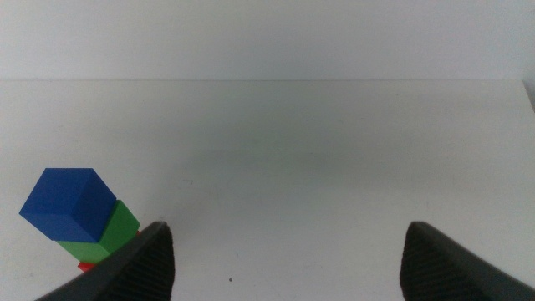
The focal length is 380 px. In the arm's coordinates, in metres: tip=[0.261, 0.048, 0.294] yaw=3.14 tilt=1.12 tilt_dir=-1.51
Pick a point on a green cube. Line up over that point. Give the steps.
Green cube: at (89, 252)
Going straight down, the gripper lands: below the image
Error right in the image ≈ -0.209 m
Error up in the image ≈ 0.129 m
Image right, in the arm's axes = (cos(yaw), sin(yaw)) = (cos(3.14), sin(3.14)) = (-1.000, 0.002)
Image up, in the arm's axes = (-sin(yaw), cos(yaw)) = (-0.002, -1.000)
Move = error right × image right + error up × image up = -0.209 × (-1.000, 0.002) + 0.129 × (-0.002, -1.000) = (0.209, -0.129) m
Goal = tip + move = (0.261, 0.048) + (0.209, -0.129) = (0.470, -0.081) m
Length of the move = √(0.209² + (-0.129)²) = 0.246 m
Lined up to begin with (within 0.02 m)? 0.246 ≥ 0.02, so no
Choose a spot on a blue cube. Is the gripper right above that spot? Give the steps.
Blue cube: at (68, 207)
Going straight down, the gripper lands: below the image
Error right in the image ≈ -0.196 m
Error up in the image ≈ 0.132 m
Image right, in the arm's axes = (cos(yaw), sin(yaw)) = (cos(3.14), sin(3.14)) = (-1.000, 0.002)
Image up, in the arm's axes = (-sin(yaw), cos(yaw)) = (-0.002, -1.000)
Move = error right × image right + error up × image up = -0.196 × (-1.000, 0.002) + 0.132 × (-0.002, -1.000) = (0.196, -0.132) m
Goal = tip + move = (0.261, 0.048) + (0.196, -0.132) = (0.457, -0.084) m
Length of the move = √(0.196² + (-0.132)²) = 0.236 m
Lined up (within 0.02 m)? 0.236 ≥ 0.02, so no
